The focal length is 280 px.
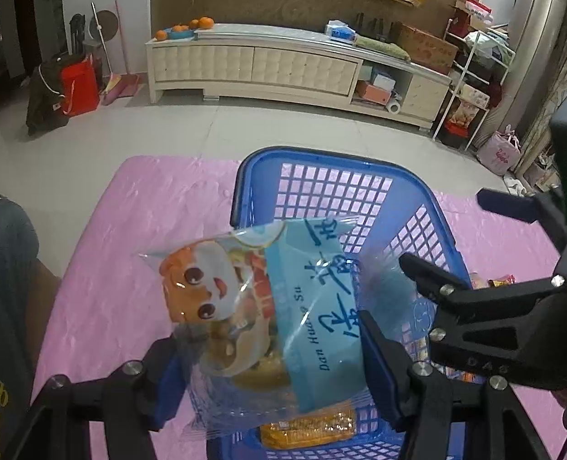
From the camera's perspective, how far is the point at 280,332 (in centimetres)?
8.4

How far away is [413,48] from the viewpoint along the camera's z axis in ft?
3.826

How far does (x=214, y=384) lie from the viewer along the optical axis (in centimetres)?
8.0

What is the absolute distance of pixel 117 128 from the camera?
1.160 metres

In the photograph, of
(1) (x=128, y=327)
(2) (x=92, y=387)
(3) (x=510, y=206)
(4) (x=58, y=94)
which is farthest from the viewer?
(4) (x=58, y=94)

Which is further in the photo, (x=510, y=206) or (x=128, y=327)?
(x=128, y=327)

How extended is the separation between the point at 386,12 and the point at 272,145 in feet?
3.780

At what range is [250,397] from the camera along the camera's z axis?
8.1 centimetres

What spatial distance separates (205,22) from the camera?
42.14 inches

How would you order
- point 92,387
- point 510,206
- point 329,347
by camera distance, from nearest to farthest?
1. point 92,387
2. point 329,347
3. point 510,206

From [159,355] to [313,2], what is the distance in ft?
5.820

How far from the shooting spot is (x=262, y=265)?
8.5 cm

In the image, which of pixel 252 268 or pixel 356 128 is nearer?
pixel 252 268

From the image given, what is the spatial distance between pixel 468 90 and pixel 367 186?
1557 millimetres

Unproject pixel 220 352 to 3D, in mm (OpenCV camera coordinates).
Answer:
(-19, 38, 78)

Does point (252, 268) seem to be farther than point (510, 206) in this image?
No

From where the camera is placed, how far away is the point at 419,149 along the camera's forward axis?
1381 mm

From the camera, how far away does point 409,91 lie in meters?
1.319

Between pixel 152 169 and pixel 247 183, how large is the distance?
0.822ft

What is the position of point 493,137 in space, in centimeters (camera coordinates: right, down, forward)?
(134.2, -60.4, 133.0)

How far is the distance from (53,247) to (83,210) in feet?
0.612

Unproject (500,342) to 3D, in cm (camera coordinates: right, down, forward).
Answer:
(9.3, 4.6, 8.4)

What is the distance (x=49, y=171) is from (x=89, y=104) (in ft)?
1.843
